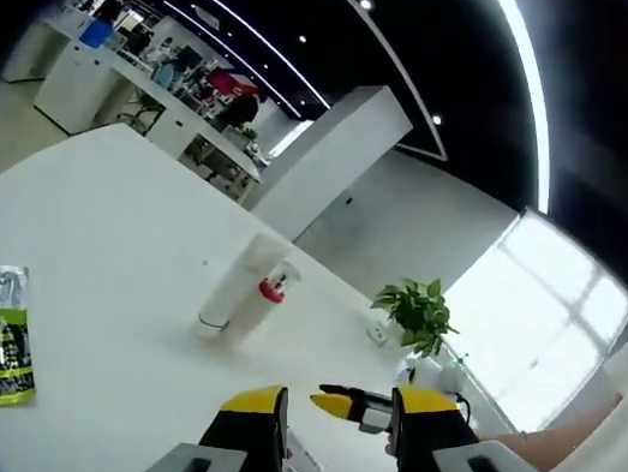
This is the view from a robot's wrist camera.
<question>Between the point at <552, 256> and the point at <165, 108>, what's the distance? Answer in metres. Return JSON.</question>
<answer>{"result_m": 3.81}</answer>
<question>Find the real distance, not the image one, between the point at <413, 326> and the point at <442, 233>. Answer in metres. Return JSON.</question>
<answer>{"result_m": 2.05}</answer>
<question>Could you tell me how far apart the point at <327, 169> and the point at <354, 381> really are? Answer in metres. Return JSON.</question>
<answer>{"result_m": 2.49}</answer>
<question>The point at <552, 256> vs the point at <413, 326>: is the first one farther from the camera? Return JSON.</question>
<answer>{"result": true}</answer>
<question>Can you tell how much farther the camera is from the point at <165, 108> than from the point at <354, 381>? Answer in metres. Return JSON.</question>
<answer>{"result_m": 1.10}</answer>
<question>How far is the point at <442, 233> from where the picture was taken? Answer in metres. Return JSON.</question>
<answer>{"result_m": 2.63}</answer>
